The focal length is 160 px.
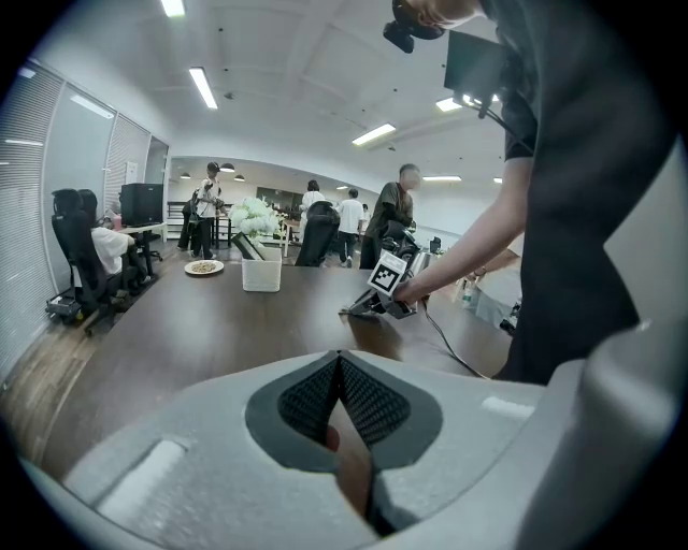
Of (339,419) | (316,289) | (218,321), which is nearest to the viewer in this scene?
(339,419)

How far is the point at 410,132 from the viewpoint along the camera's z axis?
295.9 cm

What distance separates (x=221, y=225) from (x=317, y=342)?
4.408 m

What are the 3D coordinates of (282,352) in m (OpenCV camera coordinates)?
(-0.116, 0.158, 0.289)

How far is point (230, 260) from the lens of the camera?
2662 millimetres

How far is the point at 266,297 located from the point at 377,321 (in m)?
0.345

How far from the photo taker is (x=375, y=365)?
8.7 cm

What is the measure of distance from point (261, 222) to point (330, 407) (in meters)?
0.514

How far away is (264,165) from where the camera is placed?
3.582m

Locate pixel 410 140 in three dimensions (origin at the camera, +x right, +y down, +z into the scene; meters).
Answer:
(1.752, -3.383, 3.262)

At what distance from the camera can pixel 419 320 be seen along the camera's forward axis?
1.635 feet

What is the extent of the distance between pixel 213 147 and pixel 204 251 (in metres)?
2.651

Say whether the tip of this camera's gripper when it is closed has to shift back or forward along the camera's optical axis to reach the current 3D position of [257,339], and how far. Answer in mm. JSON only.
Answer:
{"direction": "forward", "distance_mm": 193}

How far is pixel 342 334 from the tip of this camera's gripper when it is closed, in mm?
285

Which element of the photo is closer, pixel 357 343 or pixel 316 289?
pixel 357 343

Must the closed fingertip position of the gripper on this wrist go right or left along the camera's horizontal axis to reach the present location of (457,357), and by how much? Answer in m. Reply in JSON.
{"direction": "right", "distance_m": 0.292}

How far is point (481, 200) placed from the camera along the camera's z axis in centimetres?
366.6

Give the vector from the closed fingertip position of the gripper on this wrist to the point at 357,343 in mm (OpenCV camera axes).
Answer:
(30, 110, 247)

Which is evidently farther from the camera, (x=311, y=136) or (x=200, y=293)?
(x=311, y=136)

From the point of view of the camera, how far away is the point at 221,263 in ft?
1.952

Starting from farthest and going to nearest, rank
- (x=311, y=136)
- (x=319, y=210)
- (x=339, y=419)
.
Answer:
(x=311, y=136)
(x=319, y=210)
(x=339, y=419)

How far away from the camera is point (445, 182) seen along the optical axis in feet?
14.641

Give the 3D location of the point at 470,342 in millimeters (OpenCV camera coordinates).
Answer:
(406, 219, 409)

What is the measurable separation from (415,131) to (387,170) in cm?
209.2

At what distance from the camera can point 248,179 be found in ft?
13.076

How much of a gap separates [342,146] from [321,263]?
14.644ft

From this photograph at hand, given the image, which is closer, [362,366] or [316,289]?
[362,366]
